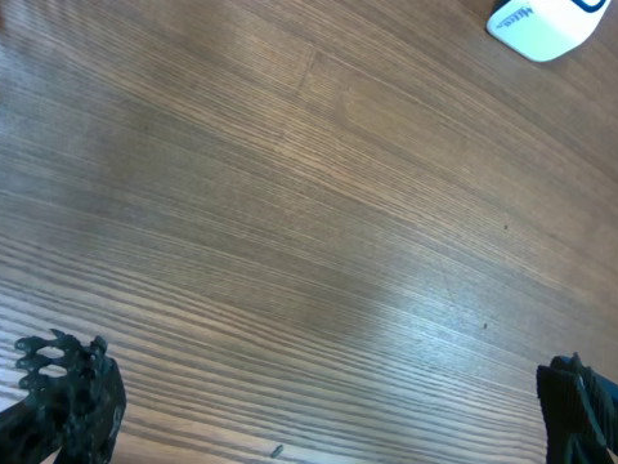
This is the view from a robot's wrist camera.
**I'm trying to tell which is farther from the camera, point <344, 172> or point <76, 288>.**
Point <344, 172> is the more distant one.

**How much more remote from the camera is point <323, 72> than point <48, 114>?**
It's 2.4 inches farther away.

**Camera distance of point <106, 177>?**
I'd say 12.0 inches.

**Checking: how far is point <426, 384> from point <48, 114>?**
Straight line: 15.2 inches.

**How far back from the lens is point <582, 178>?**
I'd say 18.0 inches.

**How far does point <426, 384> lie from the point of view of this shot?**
It's roughly 15.8 inches from the lens.

